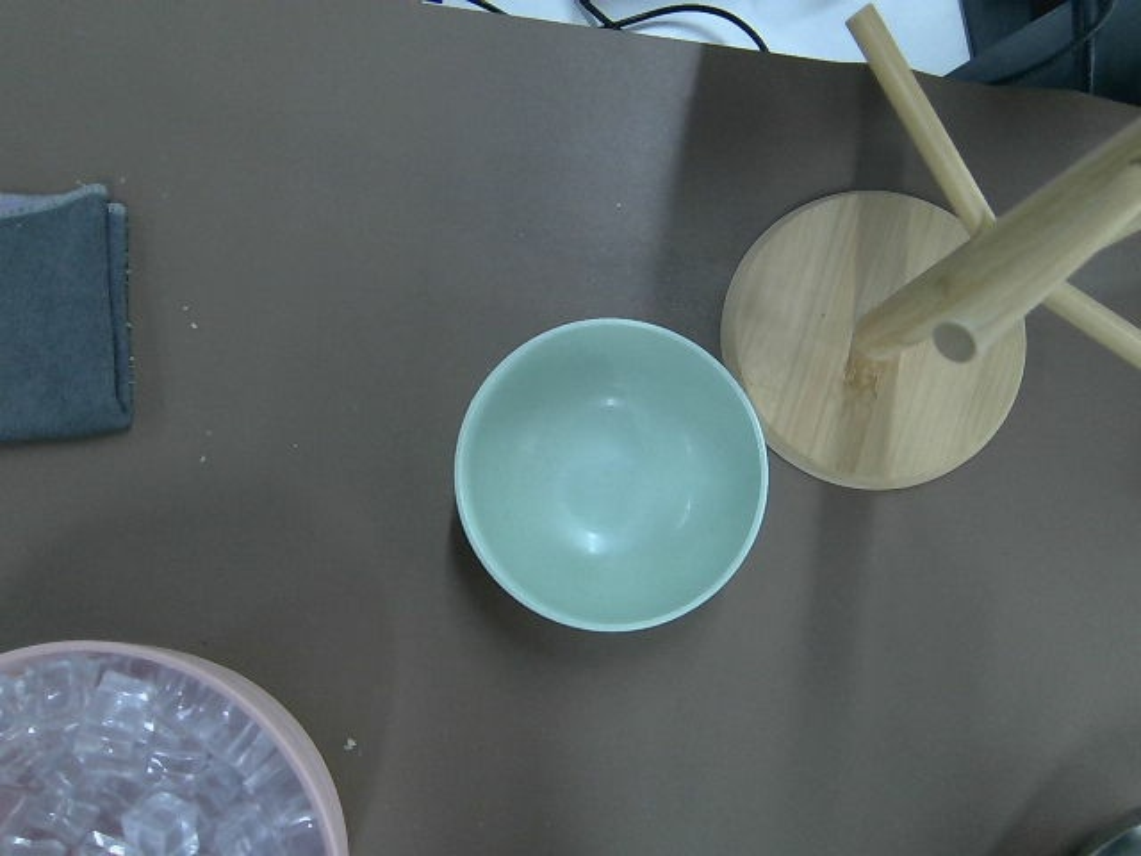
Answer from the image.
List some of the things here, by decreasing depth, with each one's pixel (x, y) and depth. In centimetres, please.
1. folded blue cloth: [66, 370]; 40.6 cm
2. light green bowl: [612, 475]; 40.2 cm
3. wooden mug rack: [876, 339]; 38.2 cm
4. clear plastic ice cube: [61, 817]; 33.9 cm
5. clear plastic ice cube: [114, 794]; 33.8 cm
6. clear plastic ice cube: [13, 801]; 33.0 cm
7. clear plastic ice cube: [173, 760]; 32.8 cm
8. clear plastic ice cube: [218, 787]; 32.8 cm
9. clear plastic ice cube: [114, 732]; 32.5 cm
10. clear plastic ice cube: [24, 748]; 32.2 cm
11. clear plastic ice cube: [56, 691]; 31.8 cm
12. clear plastic ice cube: [13, 721]; 31.7 cm
13. clear plastic ice cube: [275, 785]; 31.5 cm
14. clear plastic ice cube: [179, 698]; 31.3 cm
15. pink bowl: [289, 737]; 30.6 cm

